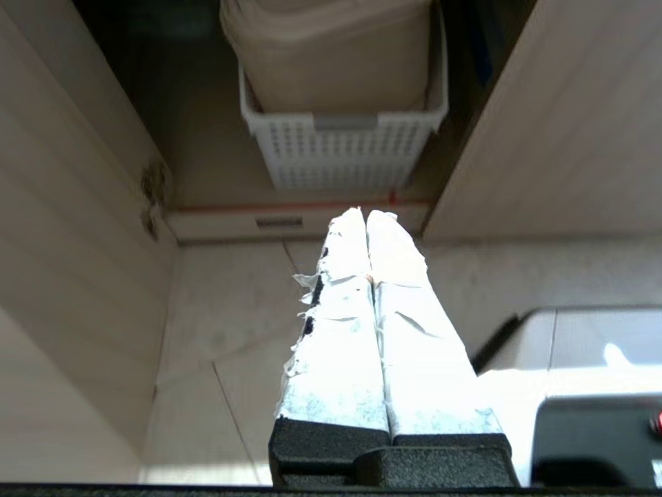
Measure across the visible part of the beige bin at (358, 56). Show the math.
True span ≈ 23.2 cm
Edges: (238, 56), (427, 56)
Apparent span = 427 - 238 = 189 px
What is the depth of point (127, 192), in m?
0.549
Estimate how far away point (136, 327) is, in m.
0.583
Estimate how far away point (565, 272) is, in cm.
77.1
